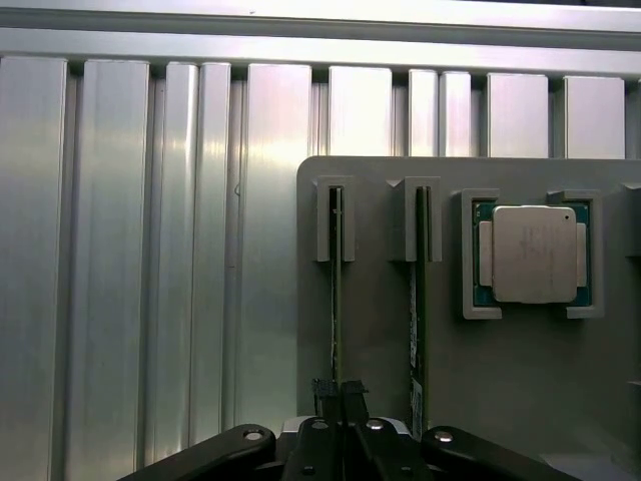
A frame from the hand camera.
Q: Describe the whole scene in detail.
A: A dark grey plate with raised holders lies on a ribbed silver metal surface. A square metal-topped chip with a green edge sits in a holder on the right, and two thin boards stand edge-on in slotted holders to its left. The black gripper reaches in from the bottom edge.
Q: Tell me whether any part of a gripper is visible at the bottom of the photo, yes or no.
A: Yes, it is visible.
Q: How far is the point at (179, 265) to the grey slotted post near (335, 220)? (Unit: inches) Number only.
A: 3.2
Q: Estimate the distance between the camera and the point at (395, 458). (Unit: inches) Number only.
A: 3.4
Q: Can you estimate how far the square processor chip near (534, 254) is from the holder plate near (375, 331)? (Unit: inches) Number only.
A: 3.1
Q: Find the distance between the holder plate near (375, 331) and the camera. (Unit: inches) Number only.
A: 7.2
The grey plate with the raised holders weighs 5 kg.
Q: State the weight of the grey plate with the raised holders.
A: The grey plate weighs 5 kg.
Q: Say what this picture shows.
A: A robot gripper is near a grey holder plate carrying a processor chip and two thin upright boards on a ribbed metal surface.
